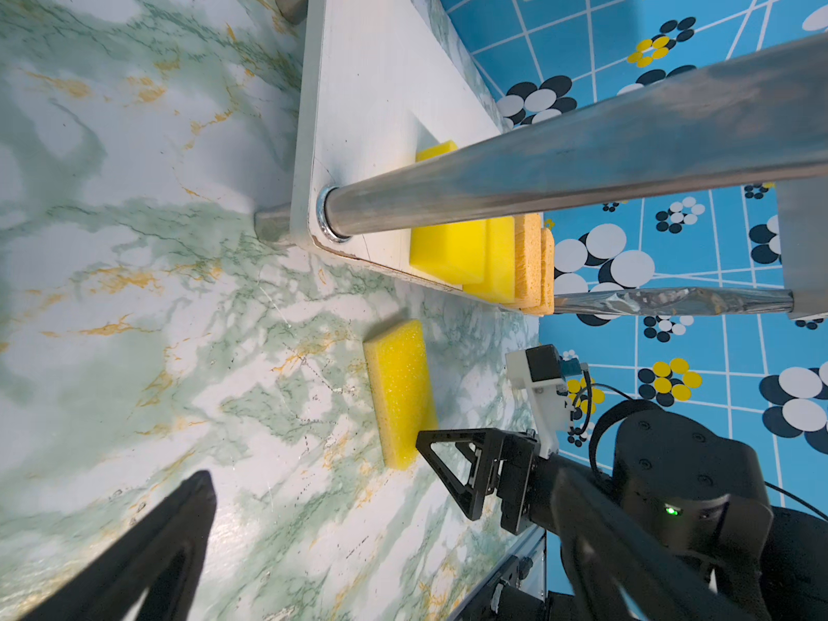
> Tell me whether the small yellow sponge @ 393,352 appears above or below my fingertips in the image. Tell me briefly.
The small yellow sponge @ 393,352 appears above the fingertips in the image.
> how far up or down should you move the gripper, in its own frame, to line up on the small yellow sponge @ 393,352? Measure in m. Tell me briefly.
It's 0.106 meters down in the gripper's frame.
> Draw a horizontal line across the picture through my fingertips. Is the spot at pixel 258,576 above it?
Nope.
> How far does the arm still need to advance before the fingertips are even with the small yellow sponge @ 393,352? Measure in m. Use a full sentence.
Along where the gripper points, the separation between its tips and the small yellow sponge @ 393,352 is 0.201 meters.
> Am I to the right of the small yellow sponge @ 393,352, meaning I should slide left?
Nope.
